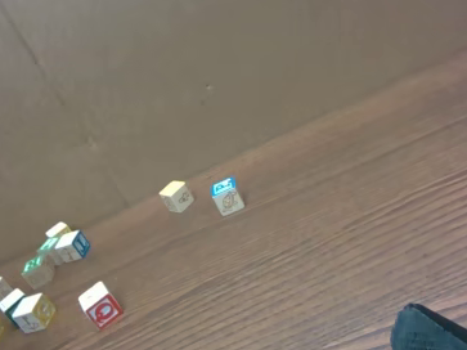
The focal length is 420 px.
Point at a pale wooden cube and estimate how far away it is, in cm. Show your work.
Location: (35, 312)
Edge pixels: (22, 301), (46, 325)
Apparent span = √((46 − 22)² + (325 − 301)²) = 34 px
Actual span ≈ 4.0 cm
Depth = focal length × actual span ÷ apparent span = 420 × 4.0 ÷ 34 = 49.4 cm
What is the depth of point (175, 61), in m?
0.579
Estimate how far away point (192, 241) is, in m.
0.489
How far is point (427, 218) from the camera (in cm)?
34.7
